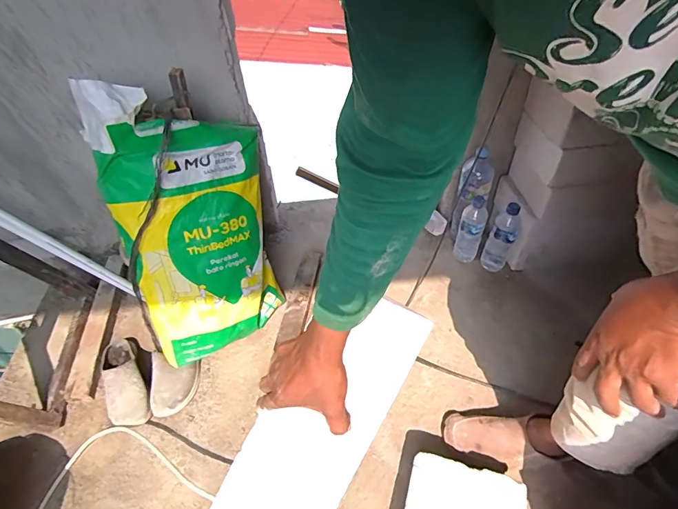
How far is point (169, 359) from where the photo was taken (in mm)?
981

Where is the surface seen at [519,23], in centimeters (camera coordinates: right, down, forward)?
(9.6, -12.3, 21.7)

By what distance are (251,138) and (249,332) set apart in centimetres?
49.5

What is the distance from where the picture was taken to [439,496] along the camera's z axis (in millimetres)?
741

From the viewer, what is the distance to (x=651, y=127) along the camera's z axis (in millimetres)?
241

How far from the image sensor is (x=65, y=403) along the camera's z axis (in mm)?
973

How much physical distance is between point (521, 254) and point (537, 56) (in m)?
1.000

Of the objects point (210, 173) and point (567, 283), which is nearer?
point (210, 173)

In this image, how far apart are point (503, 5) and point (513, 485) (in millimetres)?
806

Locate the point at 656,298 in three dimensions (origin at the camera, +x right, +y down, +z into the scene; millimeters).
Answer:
(307, 43, 398)

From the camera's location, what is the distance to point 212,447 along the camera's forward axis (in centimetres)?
91.3

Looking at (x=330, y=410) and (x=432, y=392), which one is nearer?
(x=330, y=410)

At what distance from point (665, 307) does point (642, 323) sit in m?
0.030

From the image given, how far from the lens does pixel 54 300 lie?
1160 millimetres

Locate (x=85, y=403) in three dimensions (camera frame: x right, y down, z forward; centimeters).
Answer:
(-62.9, 36.9, 98.9)

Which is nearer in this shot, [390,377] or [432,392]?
[390,377]

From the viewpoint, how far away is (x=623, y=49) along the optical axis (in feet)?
0.654

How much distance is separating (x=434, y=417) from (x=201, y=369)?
0.588 meters

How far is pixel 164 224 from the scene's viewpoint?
881 millimetres

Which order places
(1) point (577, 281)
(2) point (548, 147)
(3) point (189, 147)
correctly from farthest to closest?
(1) point (577, 281), (2) point (548, 147), (3) point (189, 147)

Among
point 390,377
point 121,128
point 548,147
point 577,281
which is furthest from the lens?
point 577,281

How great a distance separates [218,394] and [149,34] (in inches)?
32.09

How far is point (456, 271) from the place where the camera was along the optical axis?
3.961 feet
